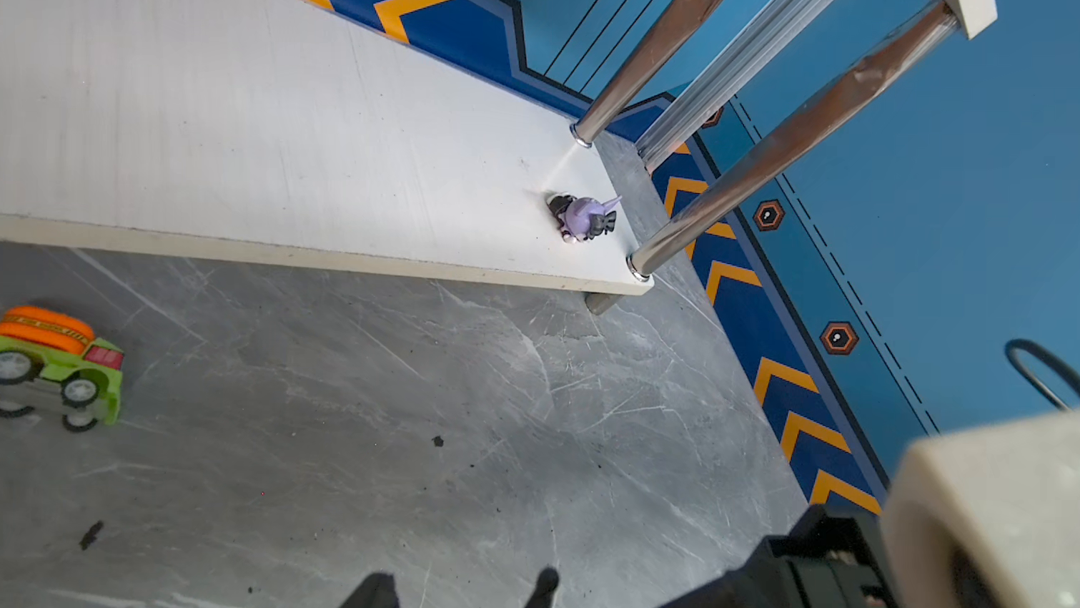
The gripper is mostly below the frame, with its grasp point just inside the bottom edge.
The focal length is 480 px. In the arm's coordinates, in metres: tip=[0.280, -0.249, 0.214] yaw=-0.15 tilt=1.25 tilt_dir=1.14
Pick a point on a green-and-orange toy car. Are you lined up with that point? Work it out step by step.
Green-and-orange toy car: pixel (43, 362)
Where the gripper would land if lowered vertically: (553, 603)
Gap right in the image ~ -0.125 m
Gap up in the image ~ 0.094 m
Image right, in the arm's axes = (cos(yaw), sin(yaw)) = (cos(-0.15), sin(-0.15)) = (0.989, -0.149)
Image up, in the arm's axes = (-sin(yaw), cos(yaw)) = (0.149, 0.989)
Move = gap right * image right + gap up * image up = -0.125 * (0.989, -0.149) + 0.094 * (0.149, 0.989) = (-0.110, 0.112) m
Target = tip + move = (0.280, -0.249) + (-0.110, 0.112) = (0.170, -0.137) m
Length of the move = sqrt((-0.110)**2 + 0.112**2) = 0.157 m
Lined up (within 0.02 m)? 0.157 >= 0.02, so no
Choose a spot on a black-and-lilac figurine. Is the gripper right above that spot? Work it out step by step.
Black-and-lilac figurine: pixel (586, 219)
Where the gripper would land if lowered vertically: (553, 603)
Gap right in the image ~ 0.114 m
Gap up in the image ~ 0.286 m
Image right, in the arm's axes = (cos(yaw), sin(yaw)) = (cos(-0.15), sin(-0.15)) = (0.989, -0.149)
Image up, in the arm's axes = (-sin(yaw), cos(yaw)) = (0.149, 0.989)
Move = gap right * image right + gap up * image up = 0.114 * (0.989, -0.149) + 0.286 * (0.149, 0.989) = (0.155, 0.266) m
Target = tip + move = (0.280, -0.249) + (0.155, 0.266) = (0.435, 0.017) m
Length of the move = sqrt(0.155**2 + 0.266**2) = 0.308 m
Lined up (within 0.02 m)? 0.308 >= 0.02, so no
